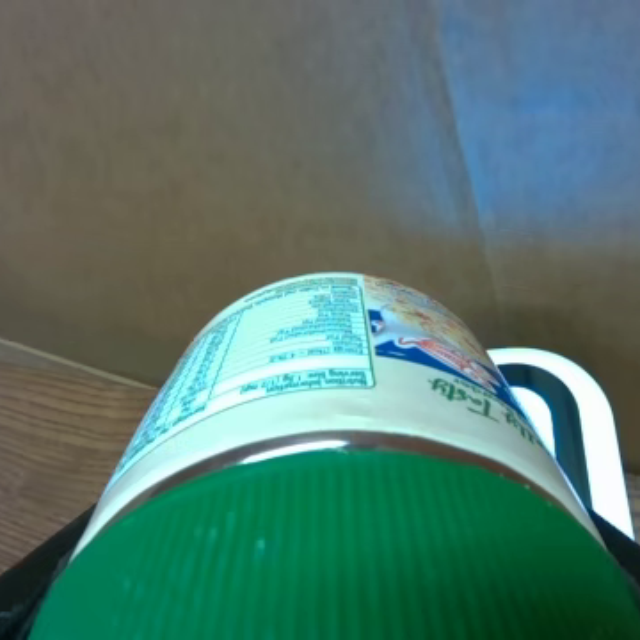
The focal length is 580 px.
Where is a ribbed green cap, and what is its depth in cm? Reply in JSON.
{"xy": [361, 544], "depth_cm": 5.3}
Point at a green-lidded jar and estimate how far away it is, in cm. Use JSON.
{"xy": [338, 504], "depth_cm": 5.7}
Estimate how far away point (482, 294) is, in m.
0.198
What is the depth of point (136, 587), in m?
0.055
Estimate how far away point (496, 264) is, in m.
0.186
